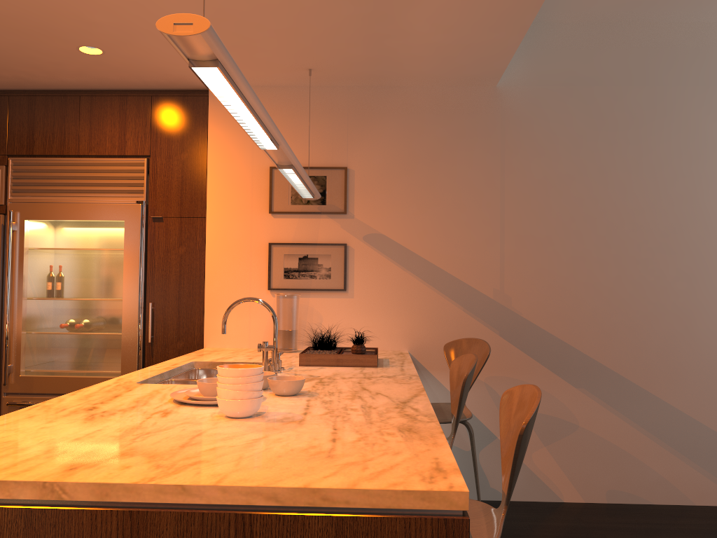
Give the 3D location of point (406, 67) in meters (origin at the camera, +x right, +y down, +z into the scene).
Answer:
(0.28, -1.17, 3.62)

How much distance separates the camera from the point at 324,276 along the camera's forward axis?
12.8ft

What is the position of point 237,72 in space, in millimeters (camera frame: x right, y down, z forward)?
(-313, -507, 1602)

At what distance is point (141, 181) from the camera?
4.03m

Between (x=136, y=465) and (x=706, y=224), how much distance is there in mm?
3715

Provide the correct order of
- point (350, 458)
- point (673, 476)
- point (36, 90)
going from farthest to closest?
point (36, 90) > point (673, 476) > point (350, 458)

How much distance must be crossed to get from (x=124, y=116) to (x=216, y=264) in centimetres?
115

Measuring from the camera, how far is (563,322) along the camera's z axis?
3864 mm

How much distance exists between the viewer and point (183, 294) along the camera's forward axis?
4.00 meters

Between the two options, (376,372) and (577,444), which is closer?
(376,372)

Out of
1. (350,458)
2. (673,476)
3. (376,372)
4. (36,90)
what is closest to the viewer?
(350,458)

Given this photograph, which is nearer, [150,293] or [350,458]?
[350,458]

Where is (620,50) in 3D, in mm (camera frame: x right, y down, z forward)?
(1651, -1373, 3910)

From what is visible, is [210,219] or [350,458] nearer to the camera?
[350,458]

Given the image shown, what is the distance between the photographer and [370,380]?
262 centimetres

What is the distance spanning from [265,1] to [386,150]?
1361 mm

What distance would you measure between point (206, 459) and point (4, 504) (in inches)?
15.6

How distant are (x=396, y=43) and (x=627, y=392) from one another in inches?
98.5

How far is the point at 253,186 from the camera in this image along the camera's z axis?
396 cm

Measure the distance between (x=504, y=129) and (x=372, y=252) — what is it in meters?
1.14

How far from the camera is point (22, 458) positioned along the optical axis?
1.37m

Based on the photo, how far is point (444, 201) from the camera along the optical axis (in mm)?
3918

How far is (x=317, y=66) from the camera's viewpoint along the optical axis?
3625 millimetres
